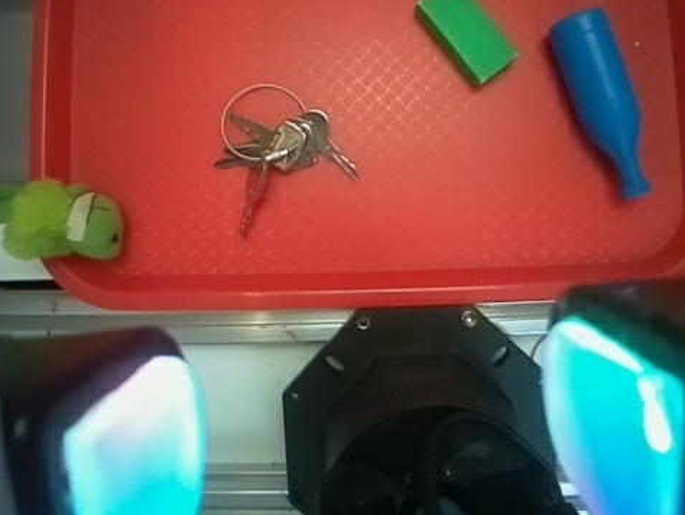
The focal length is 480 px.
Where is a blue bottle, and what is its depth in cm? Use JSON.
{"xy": [600, 93], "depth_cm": 28.5}
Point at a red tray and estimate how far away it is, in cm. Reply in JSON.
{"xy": [156, 9], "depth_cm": 31.0}
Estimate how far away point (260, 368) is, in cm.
30.2
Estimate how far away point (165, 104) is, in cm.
30.7
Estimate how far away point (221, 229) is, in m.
0.303
